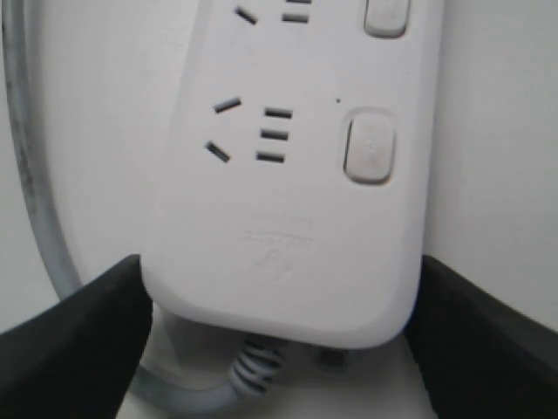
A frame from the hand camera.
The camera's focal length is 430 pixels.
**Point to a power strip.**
[287, 217]

